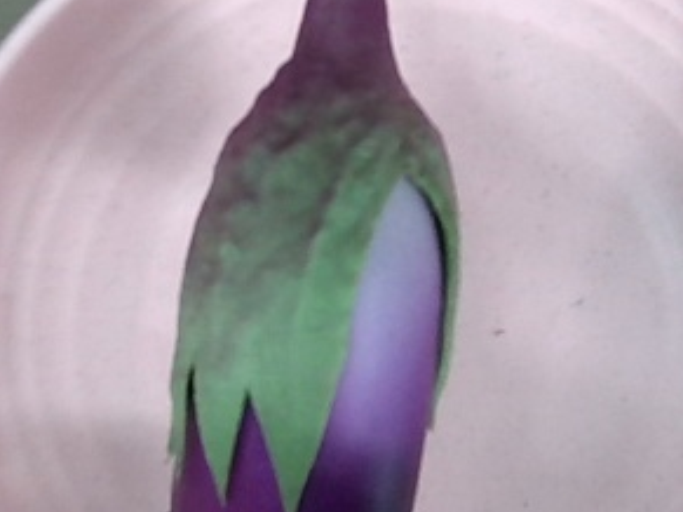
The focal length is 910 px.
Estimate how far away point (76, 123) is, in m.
0.169
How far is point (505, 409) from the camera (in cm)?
19.8
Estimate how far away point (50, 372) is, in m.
0.186
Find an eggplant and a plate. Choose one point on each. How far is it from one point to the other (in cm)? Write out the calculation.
Eggplant: at (318, 297), depth ~ 10.3 cm
Plate: at (677, 426), depth ~ 20.0 cm
Gap in the image plane ~ 8.3 cm
Depth gap = 20.0 - 10.3 = 9.7 cm
Straight-line distance = sqrt(gap in the image plane**2 + depth gap**2) = sqrt(8.3**2 + 9.7**2) = 12.8 cm
